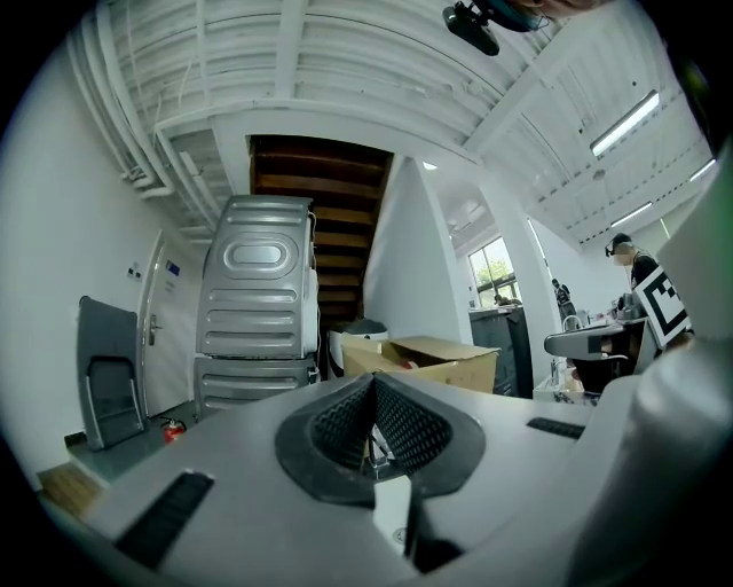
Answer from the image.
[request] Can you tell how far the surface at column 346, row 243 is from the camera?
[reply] It's 180.0 centimeters away.
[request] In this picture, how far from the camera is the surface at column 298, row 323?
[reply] Roughly 69.5 centimeters from the viewpoint.
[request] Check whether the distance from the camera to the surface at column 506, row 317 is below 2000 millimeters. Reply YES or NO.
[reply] YES.
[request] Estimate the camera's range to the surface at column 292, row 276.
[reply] It's about 73.5 centimeters away.
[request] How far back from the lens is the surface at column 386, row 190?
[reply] I'd say 163.8 centimeters.
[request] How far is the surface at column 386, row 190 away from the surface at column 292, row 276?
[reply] Straight line: 143.3 centimeters.
